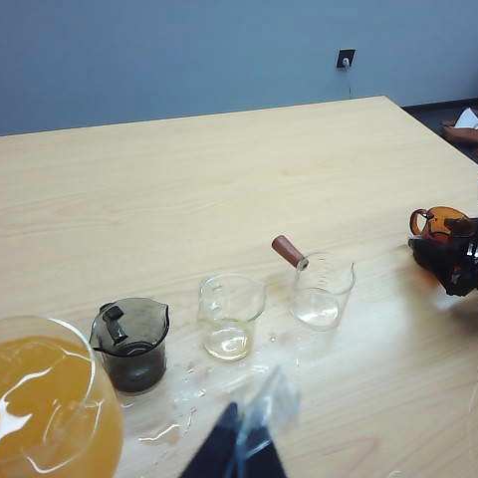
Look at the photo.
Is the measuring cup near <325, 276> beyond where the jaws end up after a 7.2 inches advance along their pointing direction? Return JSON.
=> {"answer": true}
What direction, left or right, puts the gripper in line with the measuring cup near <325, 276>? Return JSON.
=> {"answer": "right"}
